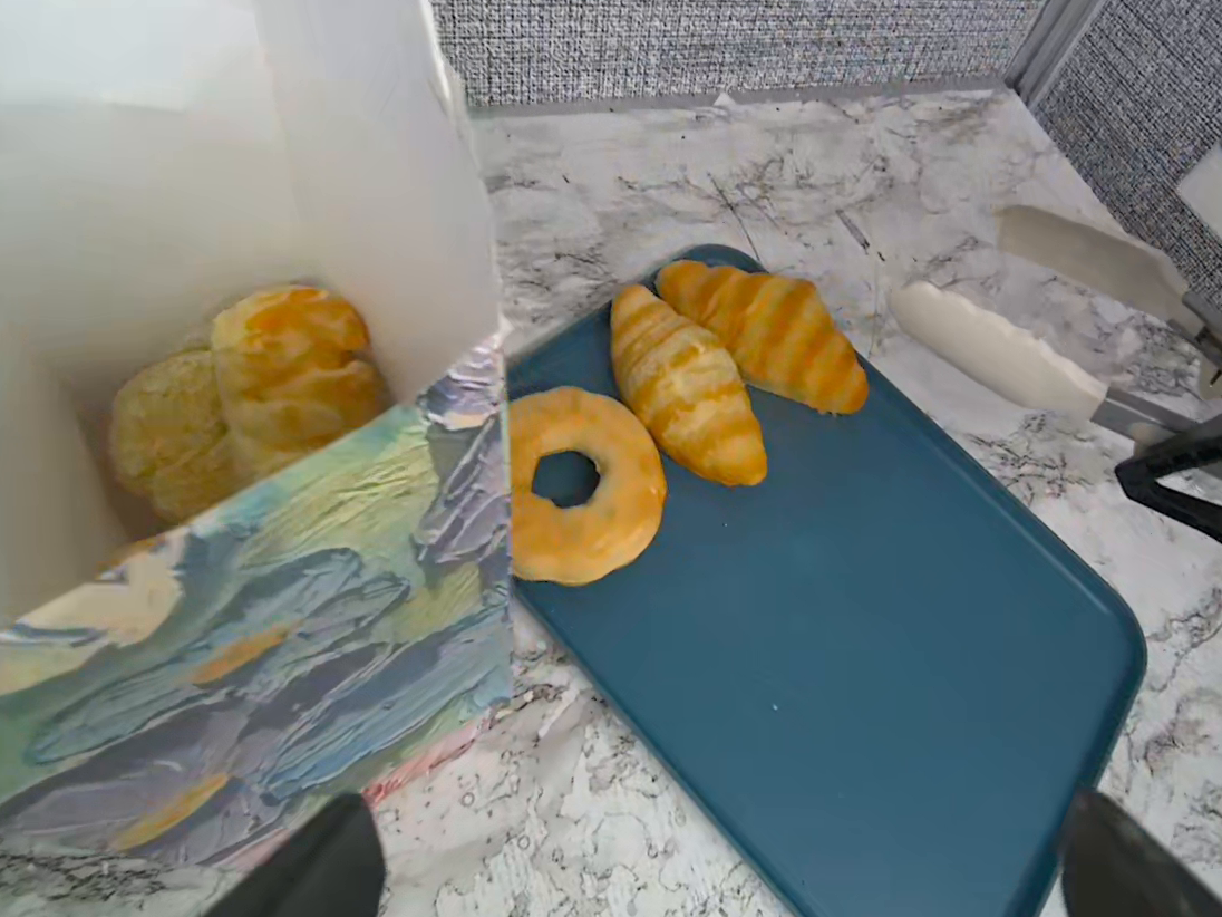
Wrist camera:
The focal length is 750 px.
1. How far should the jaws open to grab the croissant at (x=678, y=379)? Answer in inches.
2.4 in
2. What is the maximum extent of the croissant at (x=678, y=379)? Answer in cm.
13.5 cm
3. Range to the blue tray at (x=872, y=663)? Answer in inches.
16.0 in
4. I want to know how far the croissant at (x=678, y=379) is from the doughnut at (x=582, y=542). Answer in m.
0.101 m
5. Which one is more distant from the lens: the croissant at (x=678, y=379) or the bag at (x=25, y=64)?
the croissant
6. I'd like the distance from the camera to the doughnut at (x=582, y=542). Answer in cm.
37.5 cm
